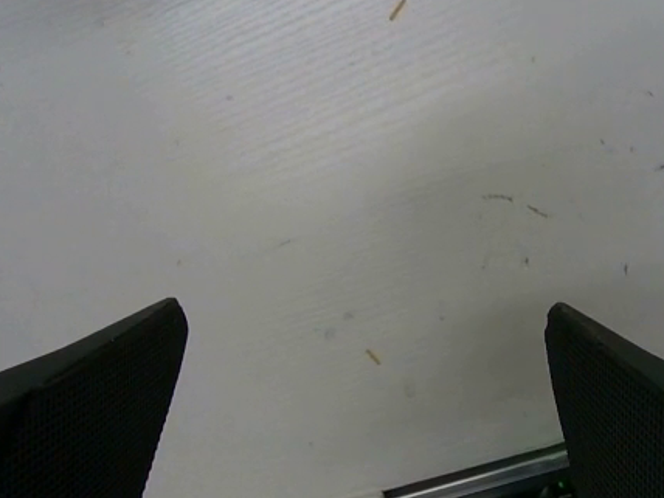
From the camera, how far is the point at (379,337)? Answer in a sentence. From the lens, the point at (379,337) is about 0.334 m away.
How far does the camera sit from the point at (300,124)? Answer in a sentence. Relative to the camera, the point at (300,124) sits at a depth of 0.318 m.
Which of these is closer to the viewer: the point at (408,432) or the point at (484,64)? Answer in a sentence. Out of the point at (408,432) and the point at (484,64), closest to the camera is the point at (484,64).
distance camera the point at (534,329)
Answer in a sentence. From where the picture was taken, the point at (534,329) is about 0.317 m away.
